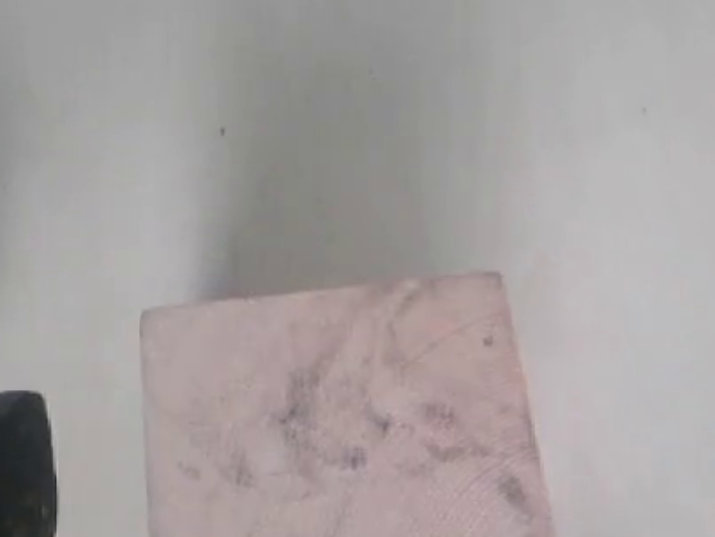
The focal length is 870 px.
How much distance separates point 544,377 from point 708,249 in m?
0.071

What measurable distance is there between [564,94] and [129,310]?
16.1cm

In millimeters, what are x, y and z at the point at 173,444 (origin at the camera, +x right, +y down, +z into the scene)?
(-36, 35, 178)

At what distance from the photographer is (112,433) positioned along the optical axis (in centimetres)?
25.7

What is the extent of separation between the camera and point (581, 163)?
0.289m

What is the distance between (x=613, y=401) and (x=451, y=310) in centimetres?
10.2

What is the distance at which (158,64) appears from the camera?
296mm

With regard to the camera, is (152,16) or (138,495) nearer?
(138,495)

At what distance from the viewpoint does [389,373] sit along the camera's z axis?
18.3 centimetres

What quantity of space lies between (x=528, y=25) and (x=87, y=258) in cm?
17.0

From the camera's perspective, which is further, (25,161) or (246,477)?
(25,161)

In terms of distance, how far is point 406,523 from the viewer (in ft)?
0.568

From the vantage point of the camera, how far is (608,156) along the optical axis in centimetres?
29.1

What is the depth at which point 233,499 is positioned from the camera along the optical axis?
17.4cm

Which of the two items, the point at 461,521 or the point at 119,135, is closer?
the point at 461,521

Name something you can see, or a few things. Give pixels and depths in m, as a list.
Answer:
- largest cube (352, 470): 0.176 m

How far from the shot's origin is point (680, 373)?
268mm

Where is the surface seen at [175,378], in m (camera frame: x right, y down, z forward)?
(-0.037, 0.022, 0.181)
